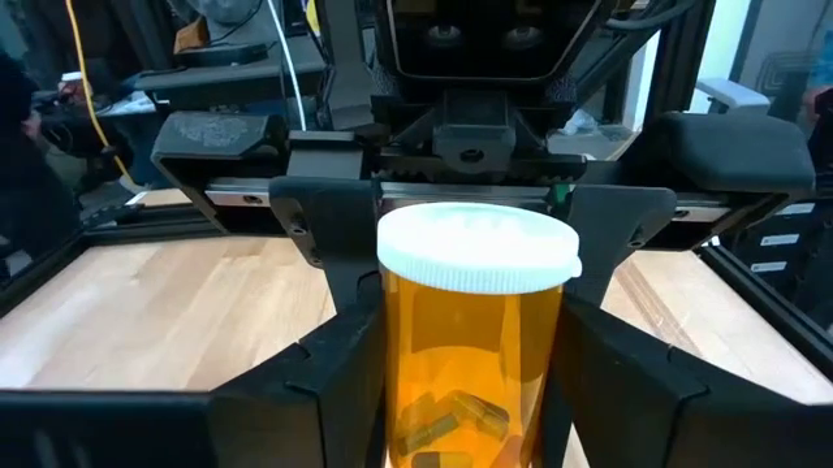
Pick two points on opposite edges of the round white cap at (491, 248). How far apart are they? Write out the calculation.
Physical span ≈ 4.2 cm
Endpoints: (378, 243), (577, 253)
Span in pixels = sqrt((577 - 378)^2 + (253 - 243)^2) = 199 px
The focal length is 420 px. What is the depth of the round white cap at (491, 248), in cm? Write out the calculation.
Distance from the camera = focal length * physical span / span in pixels = 420 * 4.2 / 199 = 8.9 cm
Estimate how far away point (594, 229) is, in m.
0.118
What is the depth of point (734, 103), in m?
1.203
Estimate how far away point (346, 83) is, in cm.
44.5
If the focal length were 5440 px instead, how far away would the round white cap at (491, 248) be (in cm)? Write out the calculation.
Distance from the camera = focal length * physical span / span in pixels = 5440 * 4.2 / 199 = 114.8 cm
